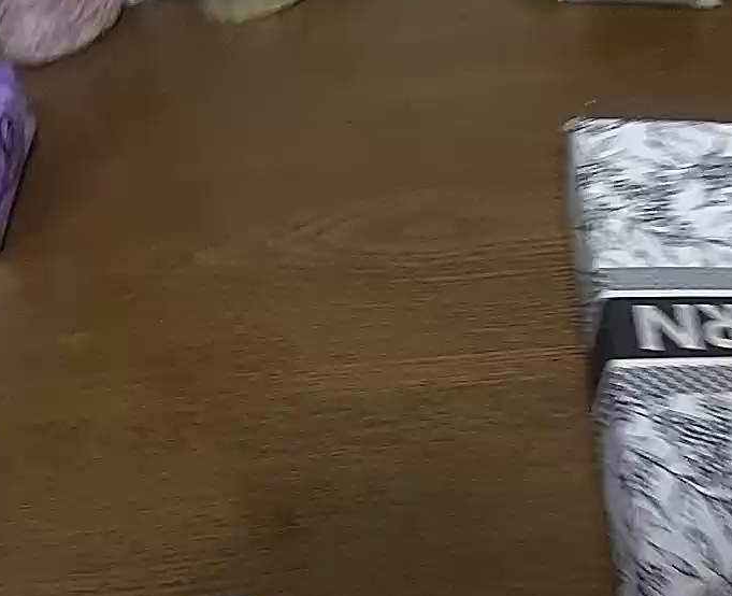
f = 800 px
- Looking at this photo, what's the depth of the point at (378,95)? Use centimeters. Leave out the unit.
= 51.0
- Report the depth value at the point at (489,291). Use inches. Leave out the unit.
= 15.2
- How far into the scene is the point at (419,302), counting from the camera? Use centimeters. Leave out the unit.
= 38.6
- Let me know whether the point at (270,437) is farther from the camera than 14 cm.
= yep
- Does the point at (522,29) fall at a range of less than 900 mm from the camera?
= yep
